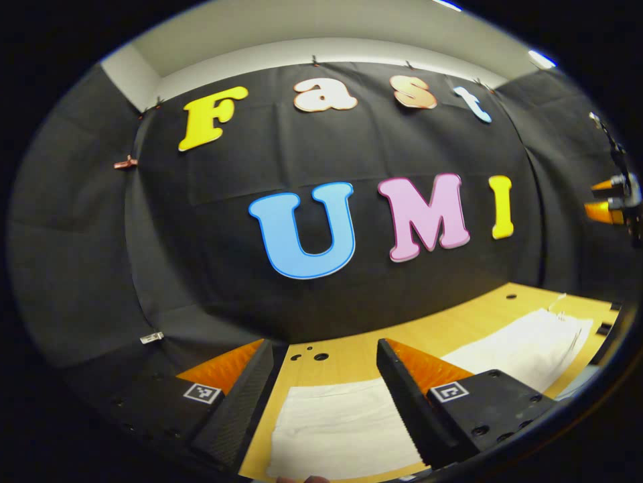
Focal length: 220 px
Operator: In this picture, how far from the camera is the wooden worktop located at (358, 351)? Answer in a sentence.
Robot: The depth of the wooden worktop located at (358, 351) is 640 mm.
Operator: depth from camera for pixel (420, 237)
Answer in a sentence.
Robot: Looking through the camera, pixel (420, 237) is about 680 mm away.
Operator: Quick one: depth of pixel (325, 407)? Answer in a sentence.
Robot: In this image, the depth of pixel (325, 407) is roughly 364 mm.
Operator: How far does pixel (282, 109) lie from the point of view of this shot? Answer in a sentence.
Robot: Measured from the camera, pixel (282, 109) is 642 mm away.
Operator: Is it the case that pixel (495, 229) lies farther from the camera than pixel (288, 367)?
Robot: Yes.
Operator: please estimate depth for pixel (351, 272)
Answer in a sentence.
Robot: Along the camera's viewing axis, pixel (351, 272) is 687 mm out.
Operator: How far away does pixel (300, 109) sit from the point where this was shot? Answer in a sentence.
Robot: From the lens, pixel (300, 109) is about 645 mm away.
